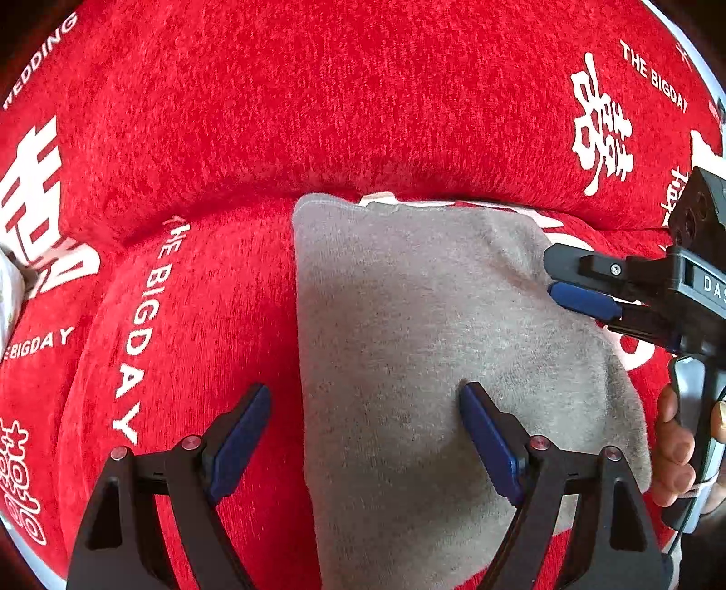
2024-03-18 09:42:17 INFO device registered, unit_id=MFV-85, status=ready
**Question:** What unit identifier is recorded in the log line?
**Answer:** MFV-85

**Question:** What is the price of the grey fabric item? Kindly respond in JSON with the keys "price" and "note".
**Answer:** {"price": null, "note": "The price cannot be determined from the photo."}

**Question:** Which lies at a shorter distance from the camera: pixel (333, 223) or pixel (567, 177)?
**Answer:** pixel (333, 223)

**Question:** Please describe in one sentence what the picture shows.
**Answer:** A piece of grey fabric lies on a red textile printed with white lettering and Chinese characters, while dark gripper jaws with blue pads appear at the bottom and a hand holds another gripping device at the right.

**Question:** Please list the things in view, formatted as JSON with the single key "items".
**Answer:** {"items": ["grey fabric item", "red textile with white printing", "dark gripper jaws with blue pads", "handheld gripping device", "part of a hand"]}

